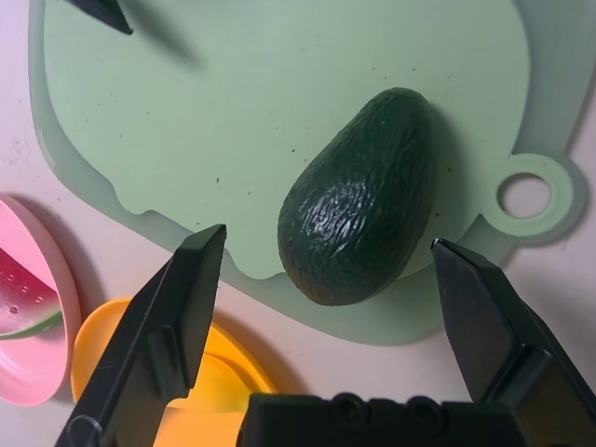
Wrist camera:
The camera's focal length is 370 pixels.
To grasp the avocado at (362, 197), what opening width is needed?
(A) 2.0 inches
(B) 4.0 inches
A
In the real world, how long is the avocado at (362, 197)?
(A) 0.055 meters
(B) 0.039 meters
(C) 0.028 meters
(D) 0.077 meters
D
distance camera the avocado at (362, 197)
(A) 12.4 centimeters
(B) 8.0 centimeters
A
